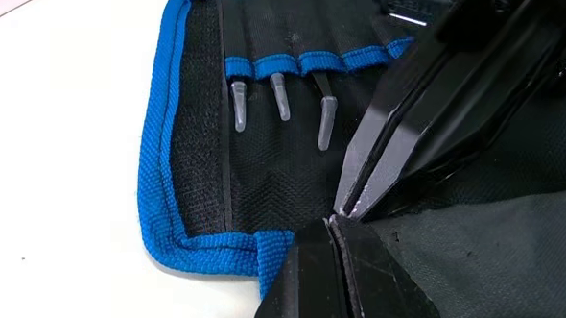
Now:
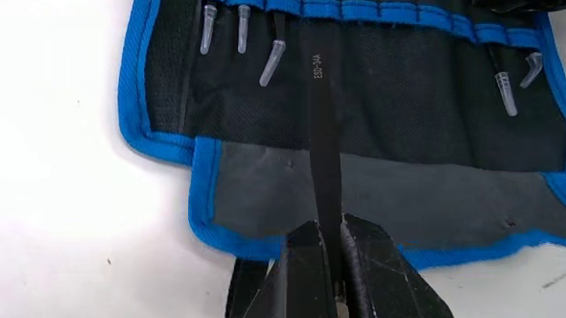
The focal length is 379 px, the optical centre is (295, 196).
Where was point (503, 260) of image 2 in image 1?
out of view
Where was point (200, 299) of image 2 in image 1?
out of view
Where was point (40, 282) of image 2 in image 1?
out of view
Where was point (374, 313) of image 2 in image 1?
on the gripper
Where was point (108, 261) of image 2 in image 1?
out of view
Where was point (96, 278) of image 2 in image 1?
out of view
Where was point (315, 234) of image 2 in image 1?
on the gripper
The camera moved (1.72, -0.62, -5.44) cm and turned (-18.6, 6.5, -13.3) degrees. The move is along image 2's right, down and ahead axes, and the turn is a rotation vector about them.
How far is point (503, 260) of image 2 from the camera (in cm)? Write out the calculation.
Same point in image 1: out of view, so can't triangulate
Estimated depth ≈ 15.0 cm
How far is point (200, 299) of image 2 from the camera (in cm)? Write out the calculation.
Same point in image 1: out of view, so can't triangulate
Estimated depth ≈ 12.1 cm
